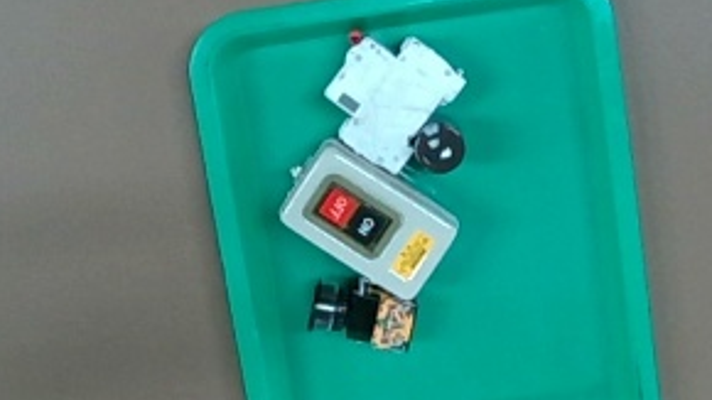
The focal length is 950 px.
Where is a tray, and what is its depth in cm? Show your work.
Position in the image: (521, 381)
Opposite edges: (224, 272), (637, 210)
Span in the image = √((637 − 224)² + (272 − 210)²) = 418 px
True span ≈ 26.4 cm
Distance from the camera = focal length × true span ÷ span in the image = 950 × 26.4 ÷ 418 = 60.0 cm
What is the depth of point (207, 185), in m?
0.621
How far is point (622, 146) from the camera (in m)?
0.597
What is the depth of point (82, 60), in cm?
60.9
